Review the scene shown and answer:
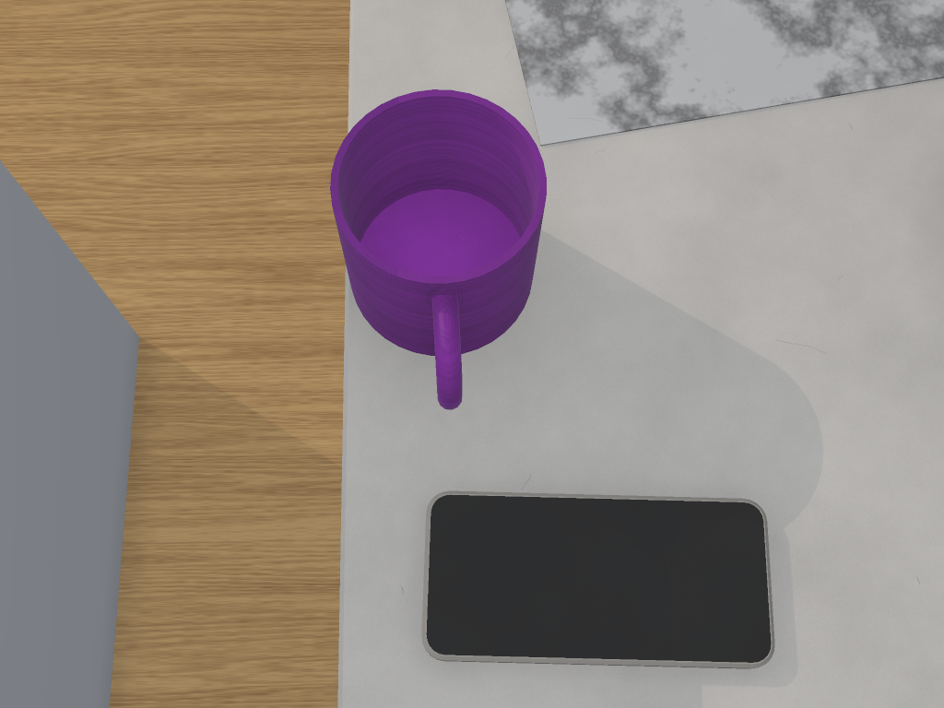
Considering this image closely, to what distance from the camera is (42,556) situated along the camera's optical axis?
111.1cm

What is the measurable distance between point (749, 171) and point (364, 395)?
0.209 metres

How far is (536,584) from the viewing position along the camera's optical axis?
1.494 ft

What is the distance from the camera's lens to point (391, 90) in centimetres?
53.9

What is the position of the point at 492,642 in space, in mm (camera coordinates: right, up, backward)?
(8, -115, -448)

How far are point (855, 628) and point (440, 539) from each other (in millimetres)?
174

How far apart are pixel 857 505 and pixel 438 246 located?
0.214 metres

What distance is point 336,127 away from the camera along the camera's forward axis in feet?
5.153

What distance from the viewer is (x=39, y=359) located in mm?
1109

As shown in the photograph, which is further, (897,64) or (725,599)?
(897,64)

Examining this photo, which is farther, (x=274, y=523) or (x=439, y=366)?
(x=274, y=523)

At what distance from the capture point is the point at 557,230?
1.693 ft

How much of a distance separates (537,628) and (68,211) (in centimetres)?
125.5

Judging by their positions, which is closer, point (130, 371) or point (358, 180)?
point (358, 180)

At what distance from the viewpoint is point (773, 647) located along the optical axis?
1.475 feet

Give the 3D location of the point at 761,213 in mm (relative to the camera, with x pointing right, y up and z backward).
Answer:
(134, 65, -520)

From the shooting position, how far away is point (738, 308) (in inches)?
19.87
